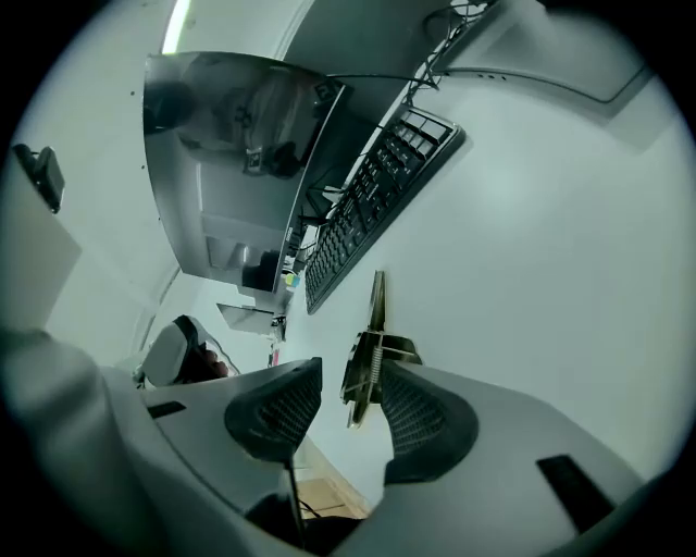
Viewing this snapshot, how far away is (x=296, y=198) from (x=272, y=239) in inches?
5.30

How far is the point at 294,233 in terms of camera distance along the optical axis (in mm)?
384

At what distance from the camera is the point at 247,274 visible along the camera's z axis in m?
0.490

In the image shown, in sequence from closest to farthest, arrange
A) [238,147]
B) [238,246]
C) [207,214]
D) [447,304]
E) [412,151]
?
[447,304] < [412,151] < [238,147] < [207,214] < [238,246]

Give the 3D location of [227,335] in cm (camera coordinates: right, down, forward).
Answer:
(-239.0, 112.2, 267.2)

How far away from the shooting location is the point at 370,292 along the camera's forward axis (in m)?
0.199

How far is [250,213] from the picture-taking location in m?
0.310

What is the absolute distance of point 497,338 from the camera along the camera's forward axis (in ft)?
0.234

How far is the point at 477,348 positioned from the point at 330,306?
26.8cm

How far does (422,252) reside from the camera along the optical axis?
0.436 feet

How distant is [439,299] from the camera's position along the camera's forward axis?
0.110 m

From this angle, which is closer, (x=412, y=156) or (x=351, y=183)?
(x=412, y=156)

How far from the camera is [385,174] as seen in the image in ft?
0.588

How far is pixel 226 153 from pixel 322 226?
11.02 inches

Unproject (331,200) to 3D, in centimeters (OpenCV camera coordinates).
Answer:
(-4.8, -19.3, 38.4)

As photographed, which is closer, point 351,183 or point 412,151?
point 412,151

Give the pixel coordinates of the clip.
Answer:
[376,326]

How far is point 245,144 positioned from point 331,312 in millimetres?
331
